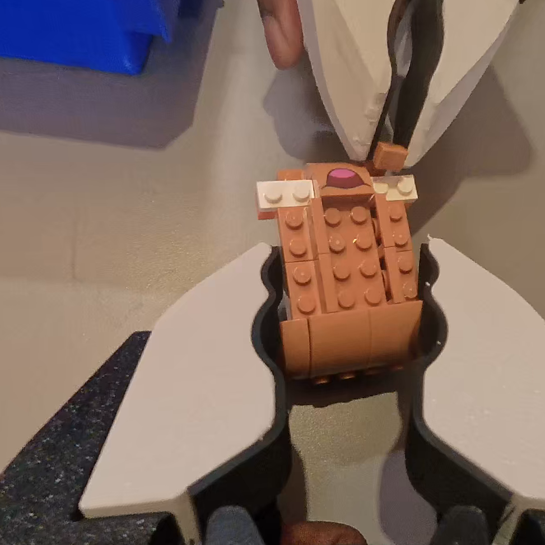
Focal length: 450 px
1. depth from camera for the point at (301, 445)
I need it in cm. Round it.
14 cm
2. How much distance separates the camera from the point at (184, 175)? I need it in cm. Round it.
18 cm
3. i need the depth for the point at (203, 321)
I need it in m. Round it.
0.10 m
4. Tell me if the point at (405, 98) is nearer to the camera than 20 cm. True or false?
True
